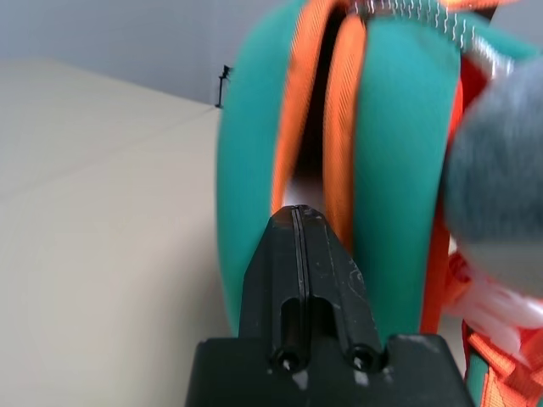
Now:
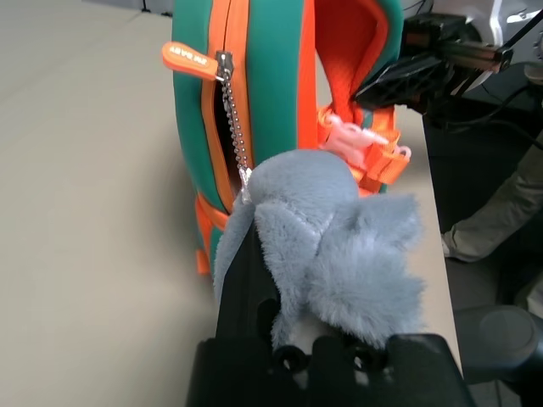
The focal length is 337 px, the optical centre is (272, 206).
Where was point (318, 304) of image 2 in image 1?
moved
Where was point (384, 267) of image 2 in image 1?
moved
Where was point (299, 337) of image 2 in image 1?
moved
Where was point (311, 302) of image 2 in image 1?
moved
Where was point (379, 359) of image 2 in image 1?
on the gripper
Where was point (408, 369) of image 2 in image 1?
on the gripper
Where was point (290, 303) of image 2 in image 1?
moved
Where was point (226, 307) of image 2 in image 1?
on the gripper
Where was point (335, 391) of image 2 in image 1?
on the gripper
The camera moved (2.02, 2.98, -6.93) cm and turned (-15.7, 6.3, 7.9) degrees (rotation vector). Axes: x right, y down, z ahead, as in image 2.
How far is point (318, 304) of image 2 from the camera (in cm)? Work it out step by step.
In image 1: it moved, so can't triangulate
Depth ≈ 7.7 cm
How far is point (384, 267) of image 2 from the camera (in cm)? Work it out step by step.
In image 1: it moved, so can't triangulate
Depth ≈ 7.5 cm
